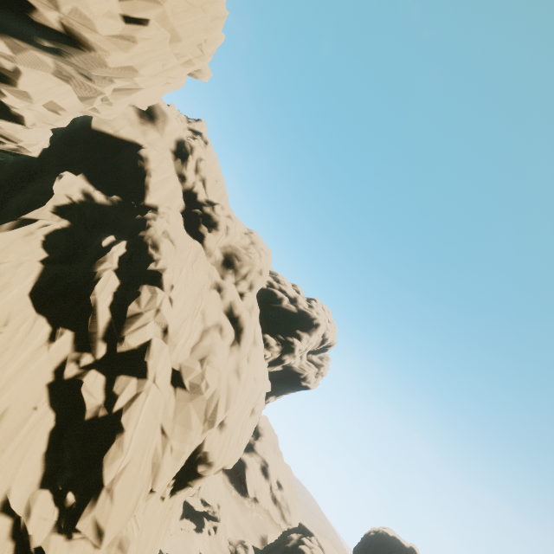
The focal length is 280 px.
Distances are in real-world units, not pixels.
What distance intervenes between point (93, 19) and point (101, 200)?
14.2 metres

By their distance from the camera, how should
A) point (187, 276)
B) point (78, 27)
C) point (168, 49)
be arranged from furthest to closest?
point (187, 276) → point (168, 49) → point (78, 27)

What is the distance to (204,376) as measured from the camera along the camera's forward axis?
784 inches

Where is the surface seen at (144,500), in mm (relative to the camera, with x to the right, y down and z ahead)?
(-6959, 11720, 14508)

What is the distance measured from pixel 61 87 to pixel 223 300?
18168mm

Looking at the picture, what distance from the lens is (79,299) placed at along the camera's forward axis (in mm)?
16578

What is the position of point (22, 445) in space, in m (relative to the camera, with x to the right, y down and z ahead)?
(-11.09, 7.32, 12.05)

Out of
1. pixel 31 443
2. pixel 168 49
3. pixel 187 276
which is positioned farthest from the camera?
pixel 187 276

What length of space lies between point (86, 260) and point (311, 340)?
36562mm

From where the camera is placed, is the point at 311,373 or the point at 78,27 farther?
the point at 311,373

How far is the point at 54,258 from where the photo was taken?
664 inches

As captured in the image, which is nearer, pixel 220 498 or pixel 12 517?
pixel 12 517

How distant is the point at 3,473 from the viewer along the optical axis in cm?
1112

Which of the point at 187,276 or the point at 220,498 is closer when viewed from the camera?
the point at 187,276

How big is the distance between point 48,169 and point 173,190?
10.1m

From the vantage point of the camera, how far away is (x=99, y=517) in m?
12.3

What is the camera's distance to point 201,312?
2278 centimetres

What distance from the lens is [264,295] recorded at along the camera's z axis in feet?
146

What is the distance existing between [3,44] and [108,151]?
45.9 ft

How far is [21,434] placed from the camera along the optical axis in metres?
12.1

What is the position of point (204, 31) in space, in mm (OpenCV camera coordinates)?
(-4028, -13677, 15438)

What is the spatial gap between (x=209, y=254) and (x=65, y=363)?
16.6 m

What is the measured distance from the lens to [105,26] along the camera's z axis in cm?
1094
